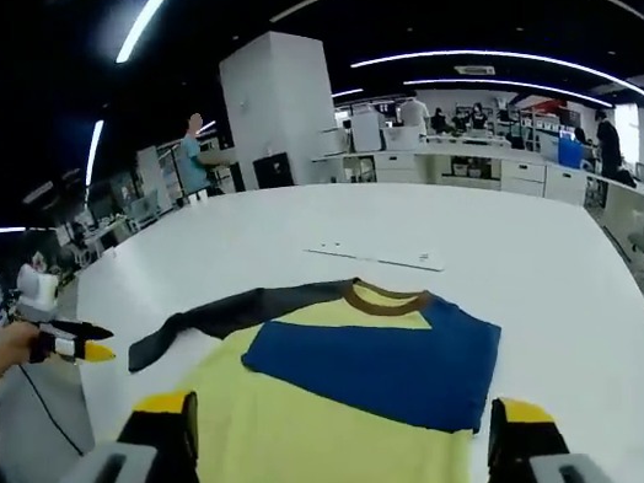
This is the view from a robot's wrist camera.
estimated depth of the blue sleeve at column 377, row 355	271 mm
Euclidean distance the blue sleeve at column 377, row 355 to the brown collar at column 387, row 294	123 mm
viewer distance to the thin flat white sheet at column 377, row 257	493 mm
depth to the brown collar at column 387, row 294	377 mm
the spot at pixel column 508, row 208 distance from viewpoint	629 mm
direct distance the thin flat white sheet at column 377, row 257–the spot at pixel column 445, row 101	6643 mm
closest between the spot at pixel column 558, row 261 and the spot at pixel column 445, row 101	The spot at pixel column 558, row 261
